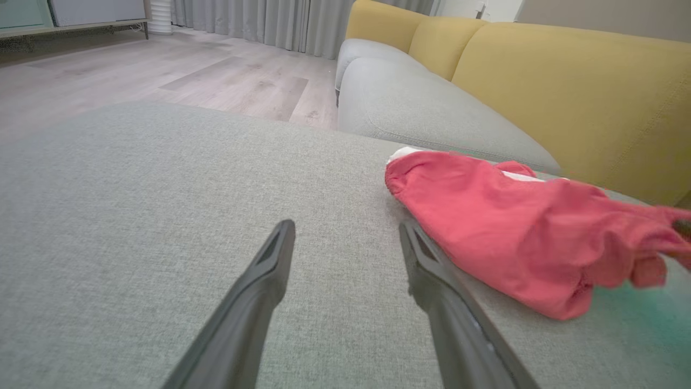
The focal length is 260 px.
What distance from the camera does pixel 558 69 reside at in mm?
798

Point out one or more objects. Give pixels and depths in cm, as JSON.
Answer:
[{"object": "garment", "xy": [513, 227], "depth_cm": 19.2}]

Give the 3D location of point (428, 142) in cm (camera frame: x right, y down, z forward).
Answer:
(19.1, -14.6, 60.3)

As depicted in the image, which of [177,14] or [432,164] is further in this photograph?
[177,14]

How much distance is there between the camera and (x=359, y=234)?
0.725 ft

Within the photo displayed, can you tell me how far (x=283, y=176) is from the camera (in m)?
0.27

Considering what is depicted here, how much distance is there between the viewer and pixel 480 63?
1.25m

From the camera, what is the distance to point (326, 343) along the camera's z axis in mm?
152

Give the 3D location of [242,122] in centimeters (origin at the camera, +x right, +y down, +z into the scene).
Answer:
(-14.7, -11.9, 37.3)

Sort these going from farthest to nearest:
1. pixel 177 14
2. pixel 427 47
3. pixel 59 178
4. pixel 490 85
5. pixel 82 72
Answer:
pixel 177 14 → pixel 427 47 → pixel 82 72 → pixel 490 85 → pixel 59 178

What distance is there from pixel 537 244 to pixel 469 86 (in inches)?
53.83

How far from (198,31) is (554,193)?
4.04m

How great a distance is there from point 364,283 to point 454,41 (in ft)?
6.01

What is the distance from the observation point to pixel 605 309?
21.2 cm

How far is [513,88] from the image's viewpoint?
992mm

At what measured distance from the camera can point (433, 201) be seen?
22.9 cm

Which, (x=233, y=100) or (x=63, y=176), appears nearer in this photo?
(x=63, y=176)

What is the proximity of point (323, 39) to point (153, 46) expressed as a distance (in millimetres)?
1907
